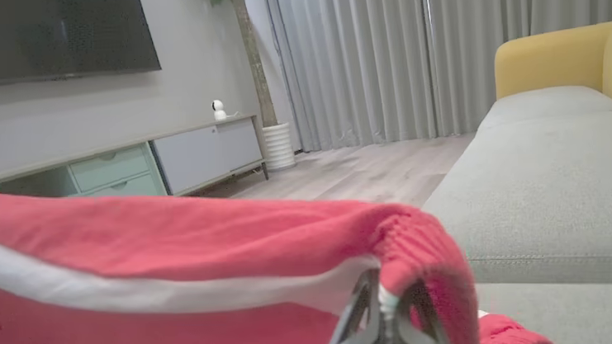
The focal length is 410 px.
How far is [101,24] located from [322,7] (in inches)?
76.57

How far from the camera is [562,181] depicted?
63.4 centimetres

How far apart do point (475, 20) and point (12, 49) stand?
118.25 inches

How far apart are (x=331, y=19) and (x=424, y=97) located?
1087mm

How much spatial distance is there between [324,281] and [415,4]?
3836 mm

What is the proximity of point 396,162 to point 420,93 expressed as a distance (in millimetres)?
1067

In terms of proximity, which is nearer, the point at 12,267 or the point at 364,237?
the point at 364,237

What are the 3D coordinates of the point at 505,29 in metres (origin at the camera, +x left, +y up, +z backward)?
(-1.591, 1.153, -3.250)

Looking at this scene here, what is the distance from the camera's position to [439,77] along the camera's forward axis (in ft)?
11.776

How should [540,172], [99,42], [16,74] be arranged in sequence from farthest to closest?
[99,42]
[16,74]
[540,172]

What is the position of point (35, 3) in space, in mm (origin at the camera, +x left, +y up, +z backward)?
(1299, 801, -2381)

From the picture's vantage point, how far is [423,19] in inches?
140.12

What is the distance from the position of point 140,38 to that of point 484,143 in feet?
7.816

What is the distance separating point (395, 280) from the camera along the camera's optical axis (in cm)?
8.6

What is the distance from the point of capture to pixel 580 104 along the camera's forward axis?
1.502 metres

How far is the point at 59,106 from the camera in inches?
98.24

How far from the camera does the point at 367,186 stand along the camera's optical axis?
2.418 m

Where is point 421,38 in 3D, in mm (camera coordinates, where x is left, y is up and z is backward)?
(-992, 1138, -3598)

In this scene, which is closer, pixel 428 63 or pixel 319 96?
pixel 428 63

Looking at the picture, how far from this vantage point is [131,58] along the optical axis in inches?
109.88

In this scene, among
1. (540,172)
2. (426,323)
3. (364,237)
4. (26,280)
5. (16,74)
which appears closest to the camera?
(426,323)

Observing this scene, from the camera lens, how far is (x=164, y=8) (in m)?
3.148

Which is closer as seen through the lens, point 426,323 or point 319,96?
point 426,323
